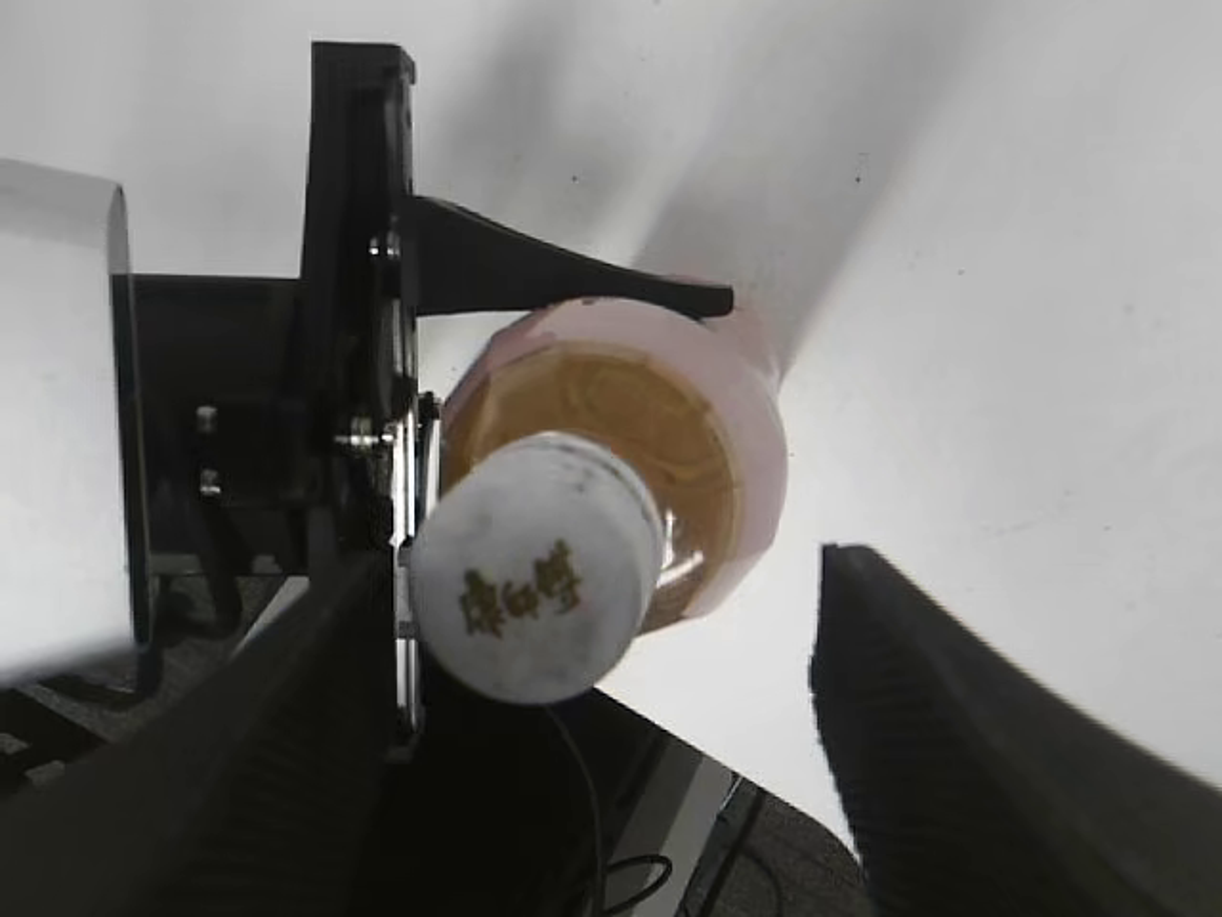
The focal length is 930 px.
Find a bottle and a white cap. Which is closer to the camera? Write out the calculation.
Bottle: pixel (652, 421), depth: about 14.6 cm
White cap: pixel (537, 558), depth: about 10.9 cm
Depths: 10.9 < 14.6
Closer to the camera: white cap
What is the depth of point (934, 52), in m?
0.29
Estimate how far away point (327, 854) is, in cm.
9.6
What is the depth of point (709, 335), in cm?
16.8
